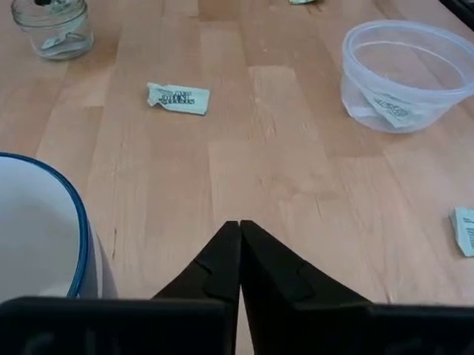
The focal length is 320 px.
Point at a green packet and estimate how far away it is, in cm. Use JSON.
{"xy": [181, 99], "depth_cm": 29.5}
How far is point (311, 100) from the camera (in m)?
0.298
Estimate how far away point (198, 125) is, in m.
0.276
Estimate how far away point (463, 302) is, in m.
0.184
